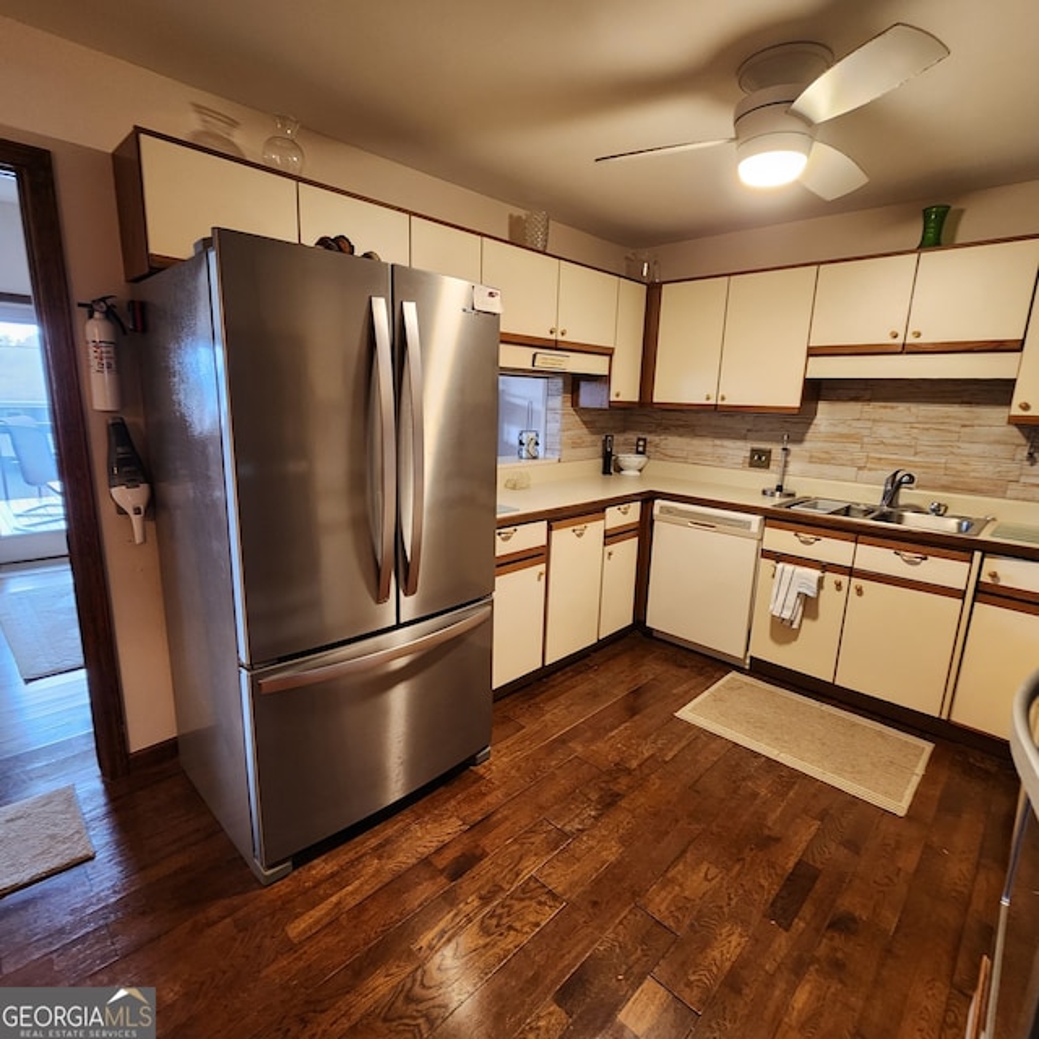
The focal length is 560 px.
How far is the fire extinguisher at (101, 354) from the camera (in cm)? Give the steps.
Endpoints: (99, 297), (114, 414)
Physical size ~ 38.4 cm
Apparent size = sqrt((114 - 99)**2 + (414 - 297)**2) = 118 px
Distance = focal length * physical size / apparent size = 560 * 38.4 / 118 = 182.2 cm
